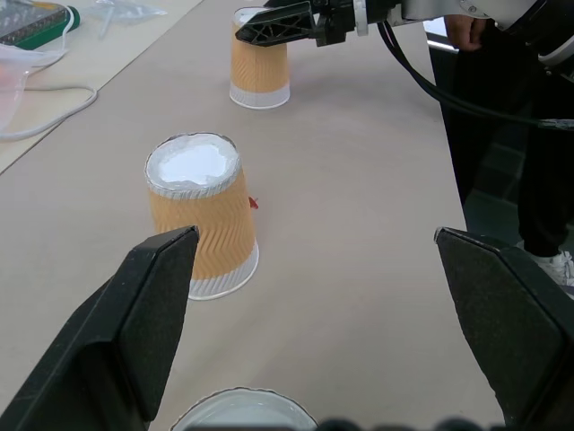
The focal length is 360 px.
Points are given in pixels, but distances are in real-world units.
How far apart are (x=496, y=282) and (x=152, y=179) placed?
16.2 centimetres

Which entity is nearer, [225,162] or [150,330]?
[150,330]

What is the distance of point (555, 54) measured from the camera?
11.64 inches

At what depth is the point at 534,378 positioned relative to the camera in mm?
64

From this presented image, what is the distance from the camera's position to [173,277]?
0.08m

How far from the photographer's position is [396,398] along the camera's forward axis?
192 millimetres

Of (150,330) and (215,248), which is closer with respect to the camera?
(150,330)

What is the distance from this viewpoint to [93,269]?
0.24 meters

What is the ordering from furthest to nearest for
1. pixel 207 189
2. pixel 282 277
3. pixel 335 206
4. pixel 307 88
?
pixel 307 88 → pixel 335 206 → pixel 282 277 → pixel 207 189

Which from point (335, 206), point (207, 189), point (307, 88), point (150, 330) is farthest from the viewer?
point (307, 88)

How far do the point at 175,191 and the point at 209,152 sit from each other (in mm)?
36

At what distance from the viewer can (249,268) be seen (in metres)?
0.24

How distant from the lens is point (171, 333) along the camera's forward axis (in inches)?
3.15

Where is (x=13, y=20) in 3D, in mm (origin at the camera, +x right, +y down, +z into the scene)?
(-382, -275, 488)

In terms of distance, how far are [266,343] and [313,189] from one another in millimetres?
142

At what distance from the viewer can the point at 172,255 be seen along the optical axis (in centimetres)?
8.2

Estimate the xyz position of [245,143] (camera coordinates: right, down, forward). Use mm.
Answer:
(-41, -72, 349)

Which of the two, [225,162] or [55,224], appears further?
[55,224]

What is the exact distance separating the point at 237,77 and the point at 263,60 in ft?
0.13

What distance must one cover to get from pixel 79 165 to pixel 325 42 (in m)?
0.25

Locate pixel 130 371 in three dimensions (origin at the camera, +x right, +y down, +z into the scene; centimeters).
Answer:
(-2.8, 2.7, 6.2)

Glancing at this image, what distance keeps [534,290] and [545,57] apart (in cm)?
33.5

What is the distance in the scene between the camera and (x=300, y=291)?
0.24 metres
